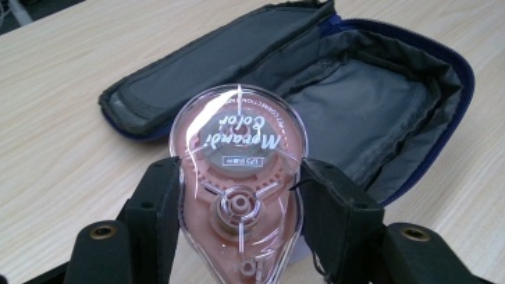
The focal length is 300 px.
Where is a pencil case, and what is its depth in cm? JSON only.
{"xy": [374, 82], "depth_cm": 26.1}
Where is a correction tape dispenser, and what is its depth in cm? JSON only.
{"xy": [238, 144], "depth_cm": 10.2}
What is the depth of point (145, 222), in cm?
7.1
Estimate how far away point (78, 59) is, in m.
0.328
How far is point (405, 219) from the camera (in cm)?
20.0
